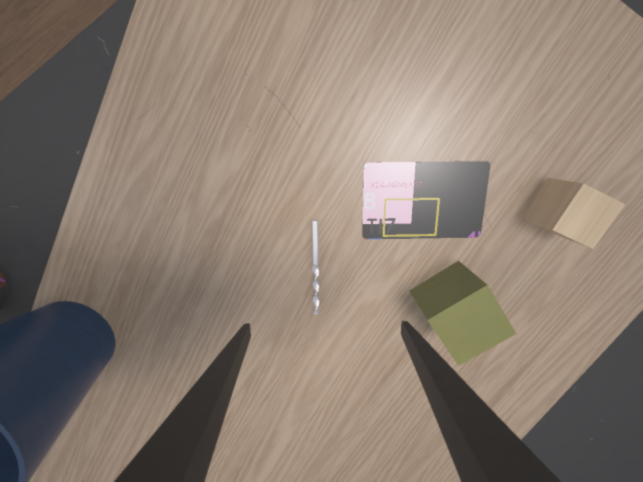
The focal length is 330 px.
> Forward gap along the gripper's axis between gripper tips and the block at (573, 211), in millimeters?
Around 46 mm.
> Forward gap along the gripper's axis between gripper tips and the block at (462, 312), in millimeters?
Around 36 mm.
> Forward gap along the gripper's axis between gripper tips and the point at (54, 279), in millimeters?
Around 77 mm.
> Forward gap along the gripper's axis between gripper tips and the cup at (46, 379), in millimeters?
Around 9 mm.
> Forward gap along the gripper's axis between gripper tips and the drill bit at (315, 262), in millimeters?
Around 73 mm.
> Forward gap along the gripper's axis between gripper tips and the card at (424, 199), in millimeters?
Around 76 mm.
